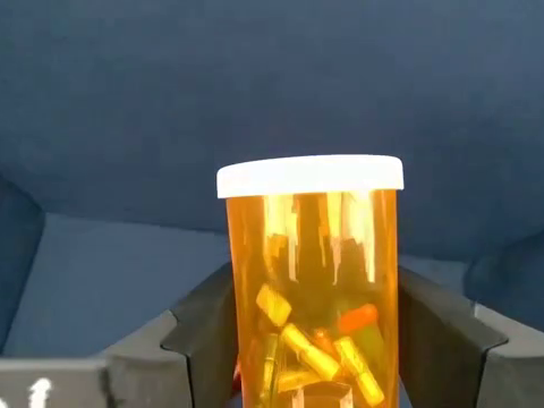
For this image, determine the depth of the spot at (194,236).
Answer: 26.4 cm
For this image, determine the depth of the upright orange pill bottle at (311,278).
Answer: 7.7 cm
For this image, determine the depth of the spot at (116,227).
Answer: 26.1 cm
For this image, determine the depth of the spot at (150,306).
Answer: 24.6 cm
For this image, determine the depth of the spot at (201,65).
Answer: 12.6 cm
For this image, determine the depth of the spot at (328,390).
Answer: 7.7 cm
